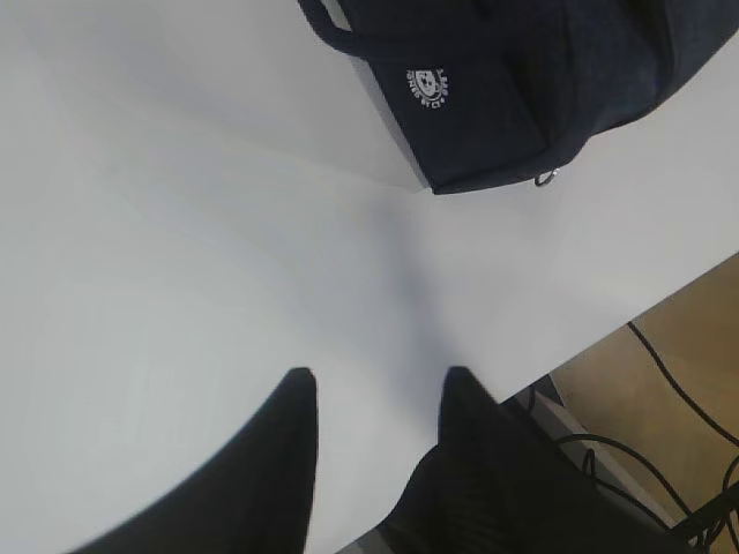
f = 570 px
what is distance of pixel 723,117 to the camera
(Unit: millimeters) 459 millimeters
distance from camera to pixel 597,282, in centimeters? 43.3 centimeters
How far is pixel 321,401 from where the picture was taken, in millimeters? 387 millimeters
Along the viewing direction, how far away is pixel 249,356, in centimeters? 37.7 centimeters
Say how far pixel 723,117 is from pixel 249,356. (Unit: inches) 16.2 inches
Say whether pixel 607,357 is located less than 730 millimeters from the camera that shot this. no
